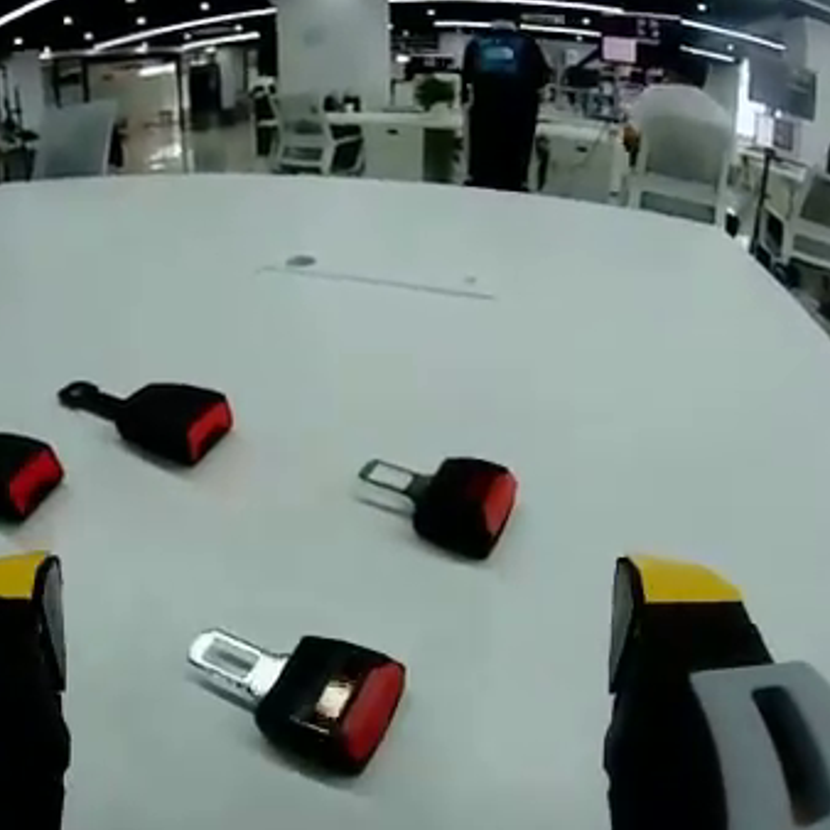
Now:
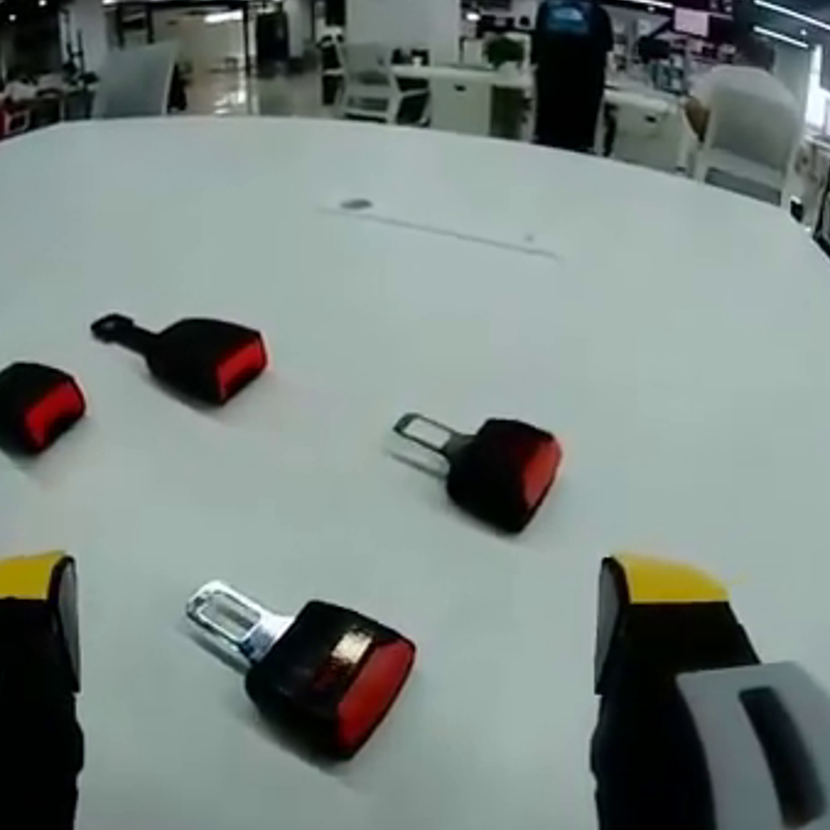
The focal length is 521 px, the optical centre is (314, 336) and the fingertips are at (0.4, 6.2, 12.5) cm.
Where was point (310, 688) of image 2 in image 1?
[315, 714]
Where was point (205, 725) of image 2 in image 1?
[216, 759]
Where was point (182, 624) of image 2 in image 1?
[188, 671]
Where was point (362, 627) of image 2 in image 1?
[355, 654]
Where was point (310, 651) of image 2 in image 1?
[310, 682]
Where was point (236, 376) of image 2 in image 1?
[205, 438]
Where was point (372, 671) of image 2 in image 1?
[369, 693]
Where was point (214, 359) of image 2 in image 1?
[183, 422]
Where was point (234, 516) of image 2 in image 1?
[219, 568]
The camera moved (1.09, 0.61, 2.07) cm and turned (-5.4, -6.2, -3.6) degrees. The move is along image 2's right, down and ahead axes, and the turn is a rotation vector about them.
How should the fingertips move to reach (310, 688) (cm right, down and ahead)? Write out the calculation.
In image 1: (315, 714)
Lens distortion: too large to triangulate
Depth by eye: about 14.8 cm
Right of the camera: about -0.2 cm
Down from the camera: about 12.0 cm
From the fingertips = (right, down, depth) - fingertips = (-0.2, 12.0, 14.8) - (0.4, 6.2, 12.5) = (-0.6, 5.8, 2.3) cm
Would closing now pinch that exact spot? no
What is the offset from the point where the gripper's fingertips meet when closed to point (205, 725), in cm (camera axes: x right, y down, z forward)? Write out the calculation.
In image 1: (216, 759)
Lens distortion: too large to triangulate
Depth by eye: about 15.5 cm
Right of the camera: about -4.2 cm
Down from the camera: about 14.9 cm
From the fingertips = (right, down, depth) - fingertips = (-4.2, 14.9, 15.5) - (0.4, 6.2, 12.5) = (-4.6, 8.7, 3.0) cm
Would closing now pinch that exact spot? no
